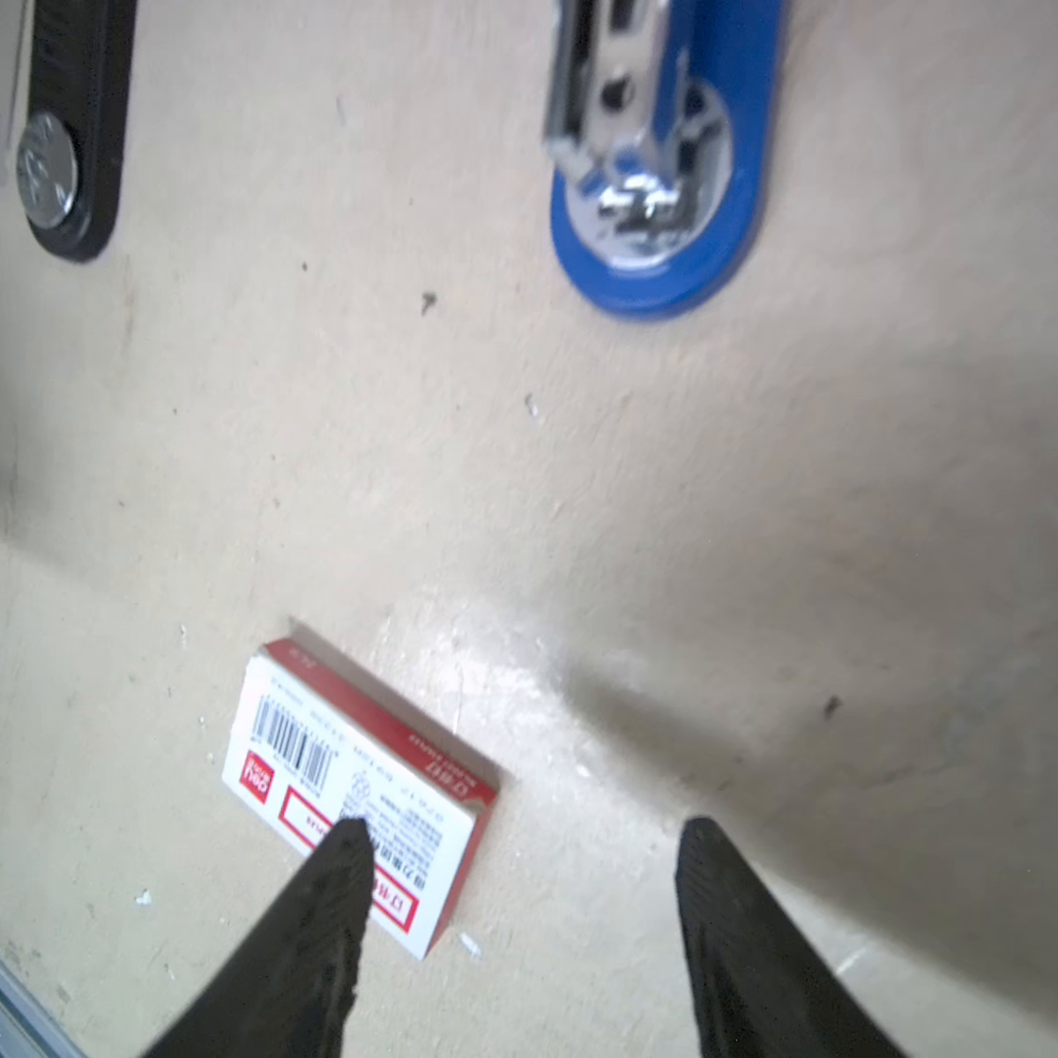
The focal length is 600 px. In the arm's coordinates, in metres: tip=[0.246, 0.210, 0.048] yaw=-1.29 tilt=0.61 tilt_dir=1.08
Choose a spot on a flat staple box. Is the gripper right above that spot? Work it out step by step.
Flat staple box: at (318, 750)
Spot straight below the gripper: (589, 771)
Offset right in the image: about -0.066 m
Offset up in the image: about -0.004 m
Image right, in the arm's axes = (cos(yaw), sin(yaw)) = (cos(-1.29), sin(-1.29)) = (0.277, -0.961)
Image up, in the arm's axes = (-sin(yaw), cos(yaw)) = (0.961, 0.277)
Move = offset right * image right + offset up * image up = -0.066 * (0.277, -0.961) + (-0.004) * (0.961, 0.277) = (-0.022, 0.062) m
Target = tip + move = (0.246, 0.210) + (-0.022, 0.062) = (0.224, 0.272) m
Length of the move = sqrt((-0.022)^2 + 0.062^2) = 0.066 m
Lined up (within 0.02 m)? 0.066 >= 0.02, so no
